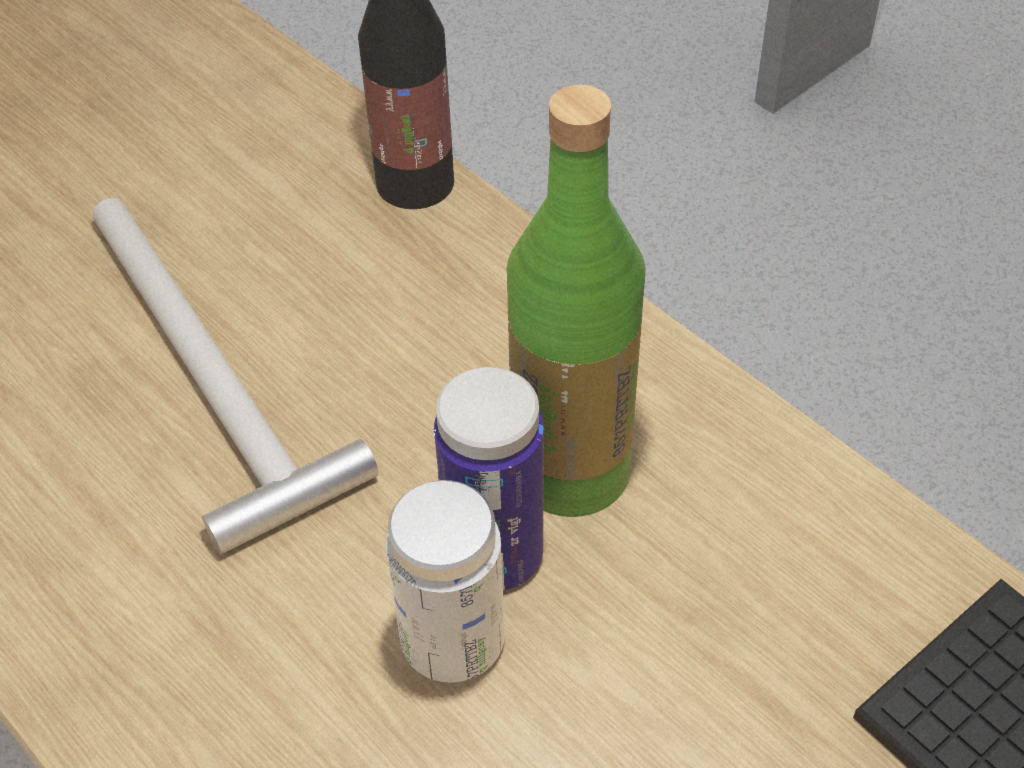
**What's the spatial distance between the jar @ (446, 580) and the hammer @ (231, 403)? A rough figure will do. Don't use digits.**
twenty-six centimetres

**Can you tell me which is farther away, the spot at pixel (422, 441) or the bottle @ (579, 313)?**
the spot at pixel (422, 441)

**What is the depth value of the spot at pixel (931, 736)? A rough figure will do. Don't use digits.**
eighty centimetres

**In this image, which is closer: the hammer @ (231, 403) or the jar @ (446, 580)?**
the jar

**Estimate the camera's range to the spot at pixel (1017, 268). A rough figure will do. Don't use digits.**
two hundred one centimetres

